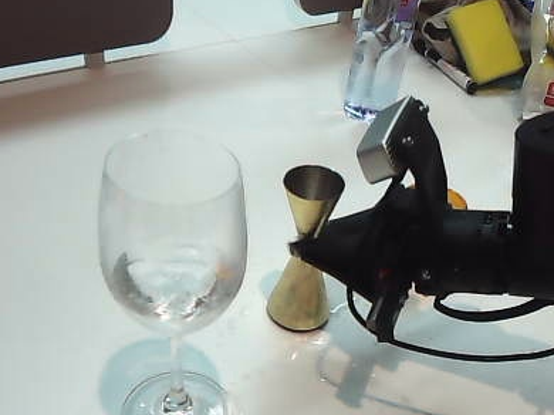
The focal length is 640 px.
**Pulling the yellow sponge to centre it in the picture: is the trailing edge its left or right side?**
Right

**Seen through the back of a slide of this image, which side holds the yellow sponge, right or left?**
Left

